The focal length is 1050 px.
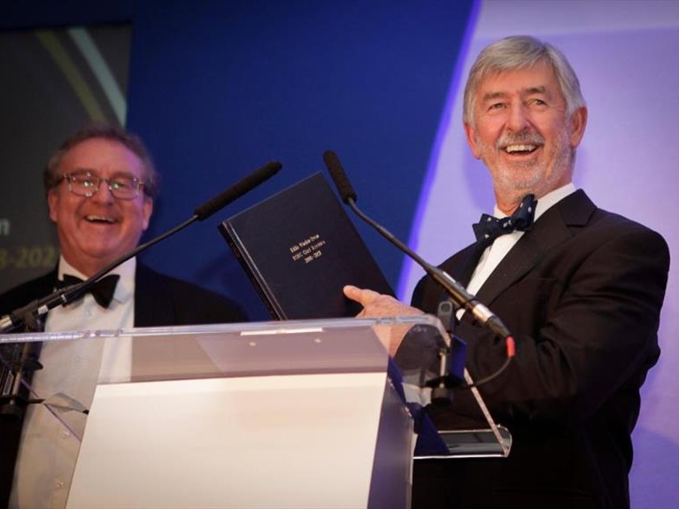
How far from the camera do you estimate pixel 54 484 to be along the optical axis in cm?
265

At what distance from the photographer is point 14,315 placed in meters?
2.23

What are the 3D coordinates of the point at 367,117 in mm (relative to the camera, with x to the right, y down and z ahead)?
(102, -496, 3798)

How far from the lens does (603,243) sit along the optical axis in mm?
2505

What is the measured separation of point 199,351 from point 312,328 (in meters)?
0.23

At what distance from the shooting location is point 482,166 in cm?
368

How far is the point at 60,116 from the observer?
4.22 meters

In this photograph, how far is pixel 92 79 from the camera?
4216 millimetres

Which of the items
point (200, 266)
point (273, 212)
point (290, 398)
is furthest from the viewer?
point (200, 266)

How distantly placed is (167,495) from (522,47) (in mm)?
1828

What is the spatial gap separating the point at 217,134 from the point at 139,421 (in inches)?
89.2

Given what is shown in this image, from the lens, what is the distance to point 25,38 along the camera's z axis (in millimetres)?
4311

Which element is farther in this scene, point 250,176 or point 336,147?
point 336,147

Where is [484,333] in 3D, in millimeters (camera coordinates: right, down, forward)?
(311, 169, 2251)

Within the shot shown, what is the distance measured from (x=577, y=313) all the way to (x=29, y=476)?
1.87 meters

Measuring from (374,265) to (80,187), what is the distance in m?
1.48

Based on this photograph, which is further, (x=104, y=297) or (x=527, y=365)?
(x=104, y=297)

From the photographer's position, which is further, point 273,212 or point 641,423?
point 641,423

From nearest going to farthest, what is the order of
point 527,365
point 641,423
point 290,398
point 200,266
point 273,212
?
point 290,398 → point 527,365 → point 273,212 → point 641,423 → point 200,266

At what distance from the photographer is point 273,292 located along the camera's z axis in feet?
8.33

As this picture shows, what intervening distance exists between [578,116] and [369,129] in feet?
2.94

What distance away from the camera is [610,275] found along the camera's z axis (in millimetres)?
2390

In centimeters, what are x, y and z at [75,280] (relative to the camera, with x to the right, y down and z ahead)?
(-91, 9, 363)
